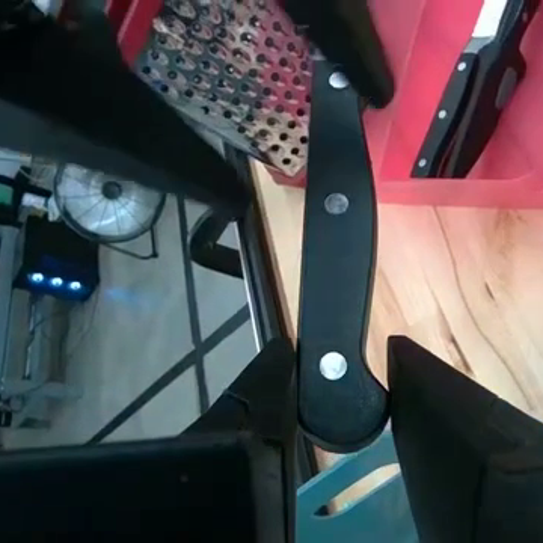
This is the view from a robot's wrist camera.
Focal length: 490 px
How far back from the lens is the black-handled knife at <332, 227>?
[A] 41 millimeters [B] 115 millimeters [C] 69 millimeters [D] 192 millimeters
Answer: [B] 115 millimeters
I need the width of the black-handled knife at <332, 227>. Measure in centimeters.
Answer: 1.7 centimeters
